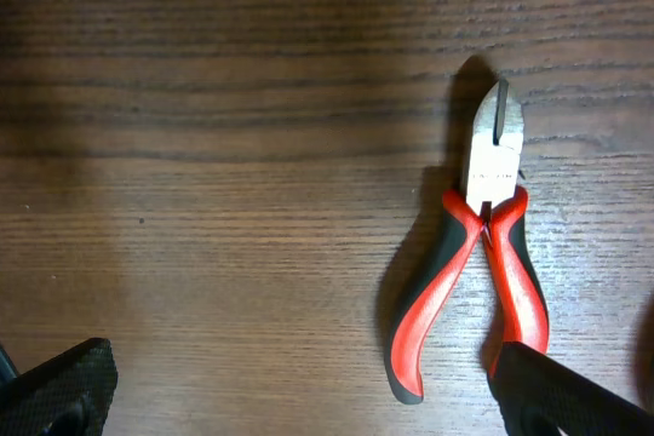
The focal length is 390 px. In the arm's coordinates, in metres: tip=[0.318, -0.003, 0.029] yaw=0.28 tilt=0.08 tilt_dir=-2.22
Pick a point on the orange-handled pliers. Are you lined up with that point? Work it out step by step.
Orange-handled pliers: at (492, 189)
Going straight down, the gripper lands at: (312, 267)
Error right in the picture ~ 0.046 m
Error up in the picture ~ 0.035 m
Picture right, in the arm's axes = (cos(yaw), sin(yaw)) = (cos(0.28), sin(0.28)) = (0.961, 0.276)
Picture up, in the arm's axes = (-sin(yaw), cos(yaw)) = (-0.276, 0.961)
Move = error right * picture right + error up * picture up = 0.046 * (0.961, 0.276) + 0.035 * (-0.276, 0.961) = (0.035, 0.046) m
New position = tip + move = (0.318, -0.003) + (0.035, 0.046) = (0.353, 0.043) m
Length of the move = sqrt(0.035**2 + 0.046**2) = 0.058 m
Lined up (within 0.02 m)? 0.058 >= 0.02, so no
